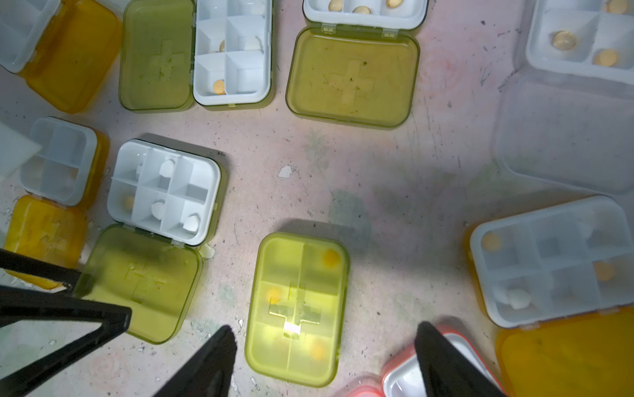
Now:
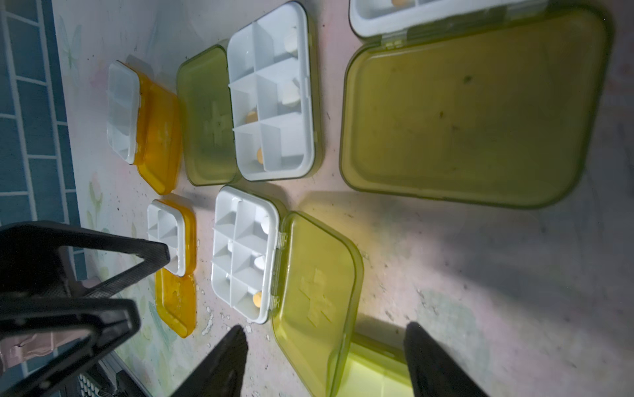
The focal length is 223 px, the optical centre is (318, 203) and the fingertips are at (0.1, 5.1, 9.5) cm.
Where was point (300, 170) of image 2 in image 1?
[257, 96]
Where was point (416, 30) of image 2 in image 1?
[341, 26]
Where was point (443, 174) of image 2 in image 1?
[350, 113]
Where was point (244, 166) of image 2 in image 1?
[198, 92]
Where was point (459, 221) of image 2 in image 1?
[357, 143]
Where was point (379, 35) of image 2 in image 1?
[320, 22]
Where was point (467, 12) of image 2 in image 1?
[366, 25]
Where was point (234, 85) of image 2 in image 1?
[201, 24]
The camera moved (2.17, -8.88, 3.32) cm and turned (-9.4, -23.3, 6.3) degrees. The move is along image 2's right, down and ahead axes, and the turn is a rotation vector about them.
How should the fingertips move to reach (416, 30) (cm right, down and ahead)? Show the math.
Match in image 1: (341, 26)
Lens distortion: small, but non-square pixels can throw off triangulation
Estimated depth: about 10.6 cm
Right of the camera: about 4.7 cm
Down from the camera: about -7.7 cm
Offset = (right, down, depth) - fingertips = (4.7, -7.7, 10.6) - (0.1, 5.1, 9.5) = (4.6, -12.8, 1.1) cm
Is that point where the fingertips would close? no
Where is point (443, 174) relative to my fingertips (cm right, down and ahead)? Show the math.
Match in image 1: (350, 113)
Lens distortion: small
Corrected for the turn = (350, 113) rotated by (9.4, 23.3, -6.3) degrees = (447, 38)
Disparity in y = 38 - 174 = -136 px
Pixels from centre = 38 - 203 = -165 px
Depth = (focal length * move down - pixels from centre * move ahead) / disparity = (223 * (-8.88) - (-165) * 3.32) / (-136) = (-1980.24 - (-547.8)) / (-136) = -1432.44 / (-136) = 10.5 cm
Right of the camera = (x - centre x) * depth / focal length = (443 - 318) * 10.5 / 223 = 5.9 cm
Down from the camera = (y - centre y) * depth / focal length = (174 - 203) * 10.5 / 223 = -1.4 cm
Offset = (right, down, depth) - fingertips = (5.9, -1.4, 10.5) - (0.1, 5.1, 9.5) = (5.8, -6.5, 1.0) cm
Is that point where the fingertips would close? no
